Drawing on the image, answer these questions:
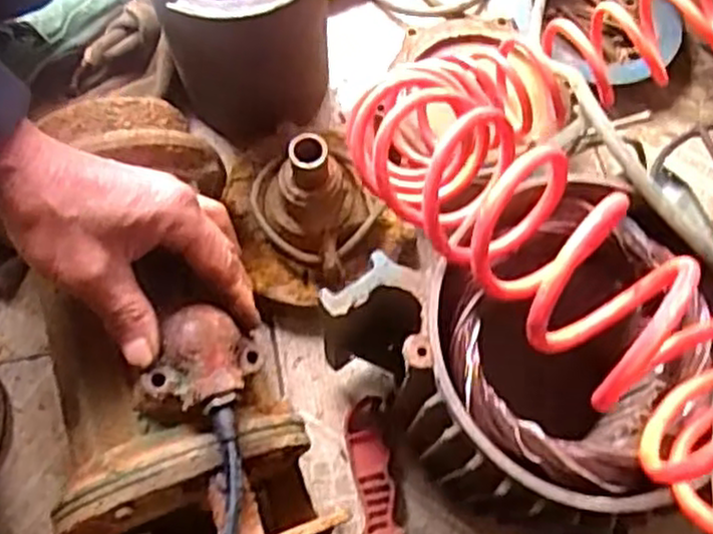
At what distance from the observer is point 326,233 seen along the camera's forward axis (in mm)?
536

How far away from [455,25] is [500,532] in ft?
1.266

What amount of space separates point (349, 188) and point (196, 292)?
0.542ft

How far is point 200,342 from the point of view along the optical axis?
16.04 inches

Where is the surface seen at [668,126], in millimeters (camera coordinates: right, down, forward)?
(282, -127, 641)

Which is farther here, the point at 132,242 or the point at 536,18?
the point at 536,18

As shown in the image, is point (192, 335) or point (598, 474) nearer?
point (598, 474)

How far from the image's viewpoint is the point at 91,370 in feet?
1.404

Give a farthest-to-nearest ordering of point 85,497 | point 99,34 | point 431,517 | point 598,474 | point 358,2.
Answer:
point 358,2 > point 99,34 > point 431,517 > point 85,497 > point 598,474

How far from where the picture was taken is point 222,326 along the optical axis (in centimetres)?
41.5

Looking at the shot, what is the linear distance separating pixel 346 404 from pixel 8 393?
0.801 feet

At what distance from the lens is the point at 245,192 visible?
0.588 m

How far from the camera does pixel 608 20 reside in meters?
0.643

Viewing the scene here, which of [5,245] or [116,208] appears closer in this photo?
[116,208]

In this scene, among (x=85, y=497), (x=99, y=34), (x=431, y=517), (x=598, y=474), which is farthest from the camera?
(x=99, y=34)

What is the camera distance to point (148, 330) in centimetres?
40.2

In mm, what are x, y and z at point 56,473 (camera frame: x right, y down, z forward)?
(-207, 139, 545)

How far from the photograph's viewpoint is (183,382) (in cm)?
40.9

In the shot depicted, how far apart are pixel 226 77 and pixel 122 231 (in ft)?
0.697

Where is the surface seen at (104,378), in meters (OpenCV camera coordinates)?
(-0.139, 0.059, 0.425)

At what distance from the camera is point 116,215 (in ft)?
1.243

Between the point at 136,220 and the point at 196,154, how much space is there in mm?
121

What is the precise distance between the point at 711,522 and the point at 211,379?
243 millimetres
